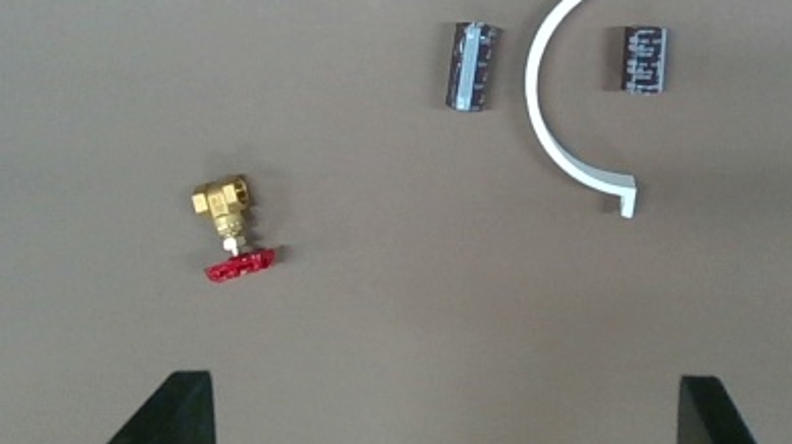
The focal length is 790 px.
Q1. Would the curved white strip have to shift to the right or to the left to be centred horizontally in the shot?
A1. left

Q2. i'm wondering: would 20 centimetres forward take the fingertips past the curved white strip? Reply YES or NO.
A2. NO

